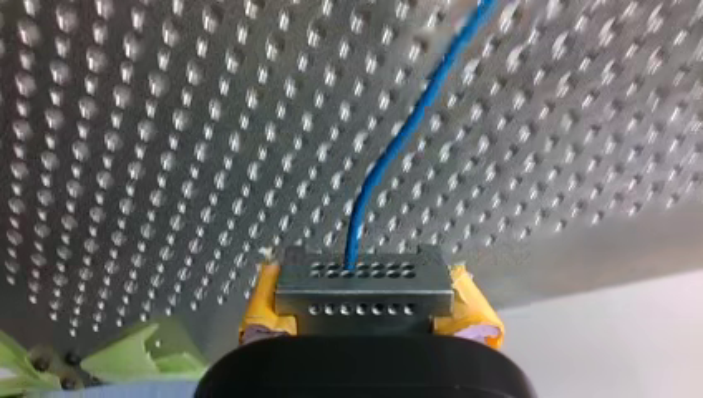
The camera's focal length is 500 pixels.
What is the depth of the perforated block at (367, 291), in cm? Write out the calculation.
Real size ≈ 4.0 cm
Edge pixels: (275, 296), (449, 288)
Size in pixels = √((449 - 275)² + (296 - 288)²) = 174 px
Distance from the camera = focal length × real size / size in pixels = 500 × 4.0 / 174 = 11.5 cm
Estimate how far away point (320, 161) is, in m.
0.264
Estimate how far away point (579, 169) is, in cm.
26.4
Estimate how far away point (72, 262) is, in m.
0.317
